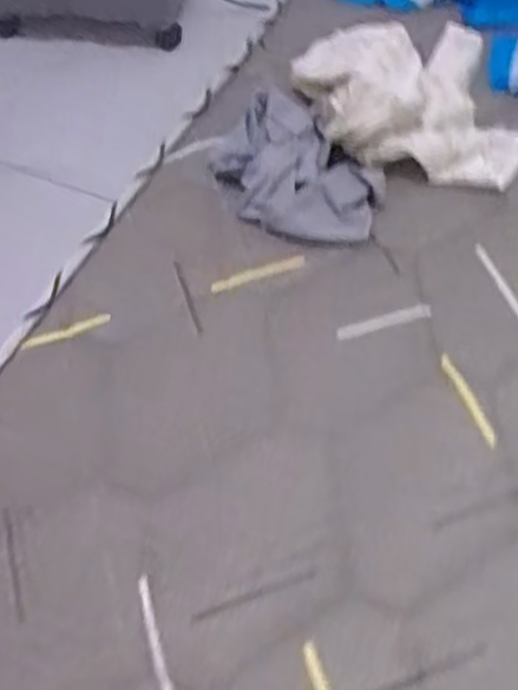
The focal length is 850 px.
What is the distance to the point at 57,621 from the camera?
759 mm

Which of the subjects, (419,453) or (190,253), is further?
(190,253)

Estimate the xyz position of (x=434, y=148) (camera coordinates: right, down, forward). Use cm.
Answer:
(22.4, -25.1, 104.9)

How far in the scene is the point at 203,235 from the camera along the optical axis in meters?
1.027

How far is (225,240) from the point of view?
3.339ft

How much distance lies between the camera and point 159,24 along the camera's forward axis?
214.2cm

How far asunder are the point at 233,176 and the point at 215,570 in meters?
0.510

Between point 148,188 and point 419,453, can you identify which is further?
point 148,188

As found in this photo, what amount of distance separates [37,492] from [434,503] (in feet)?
1.218

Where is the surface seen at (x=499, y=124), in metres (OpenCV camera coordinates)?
(0.333, -0.305, 1.131)

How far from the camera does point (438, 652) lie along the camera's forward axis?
72.6 centimetres

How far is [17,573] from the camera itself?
782 millimetres

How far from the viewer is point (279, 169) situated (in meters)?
1.050

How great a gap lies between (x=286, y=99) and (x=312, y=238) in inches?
9.08

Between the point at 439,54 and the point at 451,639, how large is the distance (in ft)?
2.832

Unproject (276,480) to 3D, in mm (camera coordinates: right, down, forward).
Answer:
(18, 129, 819)

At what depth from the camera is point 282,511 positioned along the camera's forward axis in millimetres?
800

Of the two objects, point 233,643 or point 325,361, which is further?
point 325,361

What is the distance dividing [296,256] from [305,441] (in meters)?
0.252

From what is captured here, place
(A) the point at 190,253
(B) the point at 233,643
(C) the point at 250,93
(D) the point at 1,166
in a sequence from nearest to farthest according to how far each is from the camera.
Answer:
(B) the point at 233,643
(A) the point at 190,253
(C) the point at 250,93
(D) the point at 1,166

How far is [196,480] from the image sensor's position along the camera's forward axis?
2.704ft

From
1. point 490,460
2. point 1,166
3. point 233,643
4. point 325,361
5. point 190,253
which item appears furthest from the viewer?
point 1,166

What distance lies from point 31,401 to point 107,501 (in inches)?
5.75
